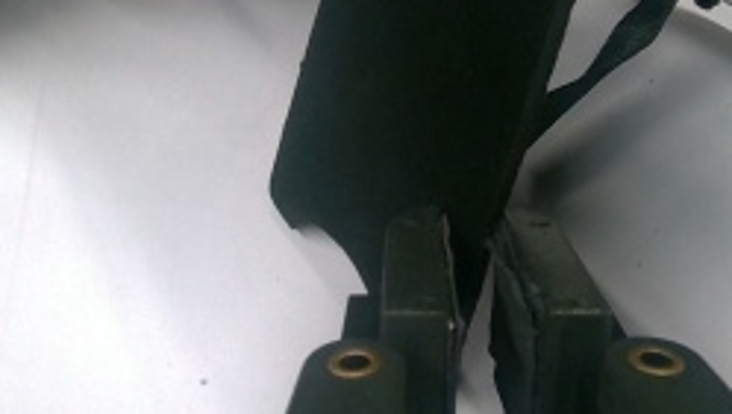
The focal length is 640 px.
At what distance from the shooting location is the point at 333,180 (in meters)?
0.13

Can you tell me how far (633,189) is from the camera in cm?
14.0

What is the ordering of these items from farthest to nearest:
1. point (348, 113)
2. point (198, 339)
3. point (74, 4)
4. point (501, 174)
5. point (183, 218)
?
point (74, 4) → point (183, 218) → point (198, 339) → point (348, 113) → point (501, 174)

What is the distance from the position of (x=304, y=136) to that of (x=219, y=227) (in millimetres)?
38

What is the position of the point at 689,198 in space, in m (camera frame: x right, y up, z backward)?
(0.071, 0.002, -0.135)

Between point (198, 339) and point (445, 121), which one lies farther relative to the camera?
point (198, 339)

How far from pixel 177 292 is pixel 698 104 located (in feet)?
0.43

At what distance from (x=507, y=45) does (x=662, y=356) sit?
0.149 ft

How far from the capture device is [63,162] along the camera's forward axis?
19.1 cm

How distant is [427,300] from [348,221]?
0.184 ft

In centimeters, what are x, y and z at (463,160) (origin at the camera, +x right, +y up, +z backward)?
(1.4, 0.7, -9.4)

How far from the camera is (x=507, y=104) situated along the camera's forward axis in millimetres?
87

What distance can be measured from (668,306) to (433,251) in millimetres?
64

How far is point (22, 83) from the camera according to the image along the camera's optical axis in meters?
0.22

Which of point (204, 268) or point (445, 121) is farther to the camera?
point (204, 268)

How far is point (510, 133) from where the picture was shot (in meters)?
0.09

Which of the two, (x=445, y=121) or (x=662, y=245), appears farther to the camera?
(x=662, y=245)

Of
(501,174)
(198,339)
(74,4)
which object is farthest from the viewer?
(74,4)

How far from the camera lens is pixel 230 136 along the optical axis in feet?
0.59

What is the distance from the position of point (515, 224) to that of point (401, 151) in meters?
0.03

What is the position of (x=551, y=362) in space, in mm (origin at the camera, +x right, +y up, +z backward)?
(21, -18, -71)

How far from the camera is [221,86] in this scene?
193 mm

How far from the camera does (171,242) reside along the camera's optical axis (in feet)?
0.54
